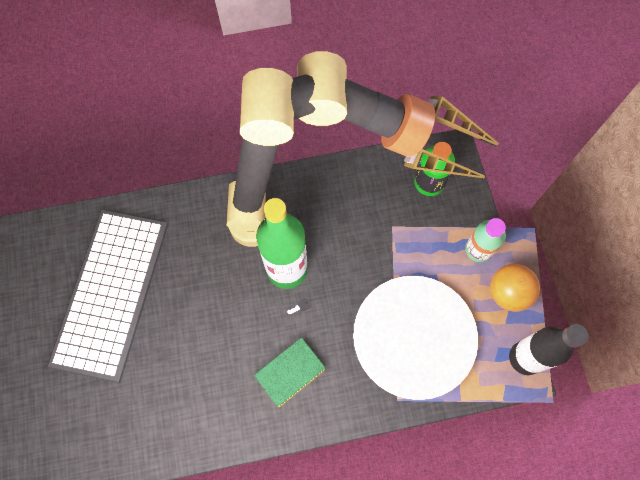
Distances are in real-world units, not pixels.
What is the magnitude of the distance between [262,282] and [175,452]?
1.065 feet

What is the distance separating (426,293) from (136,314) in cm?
51.9

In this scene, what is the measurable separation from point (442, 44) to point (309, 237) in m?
1.20

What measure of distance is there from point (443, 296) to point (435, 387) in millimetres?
161

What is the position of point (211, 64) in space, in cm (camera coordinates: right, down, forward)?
(-36.0, -58.3, 205.0)

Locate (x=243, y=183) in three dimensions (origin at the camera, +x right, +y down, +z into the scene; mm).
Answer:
(-115, -85, 931)

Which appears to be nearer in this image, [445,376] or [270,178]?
[445,376]

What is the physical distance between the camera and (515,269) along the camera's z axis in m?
1.06

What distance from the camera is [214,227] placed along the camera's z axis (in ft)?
3.82

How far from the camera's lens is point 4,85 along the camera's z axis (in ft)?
6.66

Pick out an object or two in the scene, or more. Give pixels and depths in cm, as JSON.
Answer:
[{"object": "sponge", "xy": [290, 372], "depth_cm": 104.9}]

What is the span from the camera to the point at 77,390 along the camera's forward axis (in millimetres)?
1069

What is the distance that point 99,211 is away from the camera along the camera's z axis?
1176 millimetres

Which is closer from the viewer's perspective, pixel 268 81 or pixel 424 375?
pixel 268 81

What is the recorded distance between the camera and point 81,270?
112.4 centimetres

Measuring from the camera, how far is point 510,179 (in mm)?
1909

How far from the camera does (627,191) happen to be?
133.8 centimetres

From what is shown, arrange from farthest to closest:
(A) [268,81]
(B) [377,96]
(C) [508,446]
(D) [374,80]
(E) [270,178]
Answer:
(D) [374,80], (C) [508,446], (E) [270,178], (B) [377,96], (A) [268,81]
